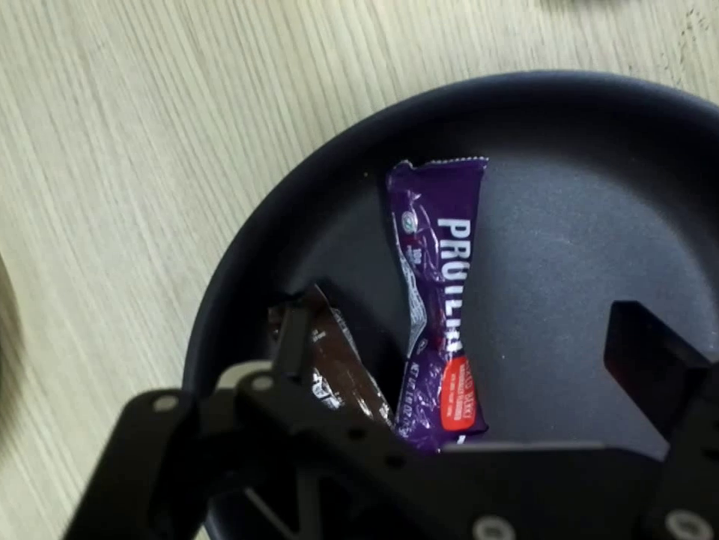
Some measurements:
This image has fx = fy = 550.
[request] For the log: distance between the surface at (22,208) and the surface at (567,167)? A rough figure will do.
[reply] Approximately 26 cm.
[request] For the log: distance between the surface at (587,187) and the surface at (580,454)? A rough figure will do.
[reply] Approximately 19 cm.
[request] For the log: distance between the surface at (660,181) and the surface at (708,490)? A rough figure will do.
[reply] Approximately 20 cm.
